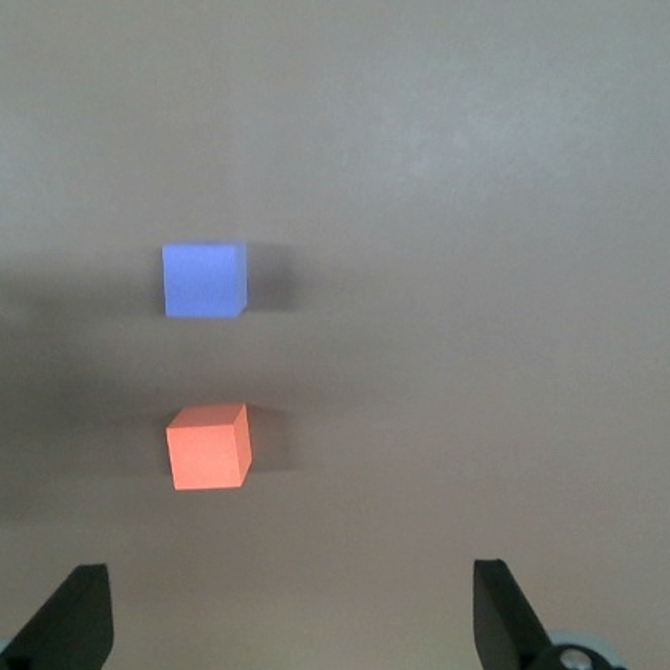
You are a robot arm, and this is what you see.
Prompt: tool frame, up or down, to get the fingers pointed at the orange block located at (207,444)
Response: Down.

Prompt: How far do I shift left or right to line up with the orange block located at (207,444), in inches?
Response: Left: 3.8 in.

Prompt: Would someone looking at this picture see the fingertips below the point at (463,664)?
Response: No.

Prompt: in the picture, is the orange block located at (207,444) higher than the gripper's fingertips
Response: Yes.

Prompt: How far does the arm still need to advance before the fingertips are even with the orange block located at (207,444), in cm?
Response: 38.1 cm.

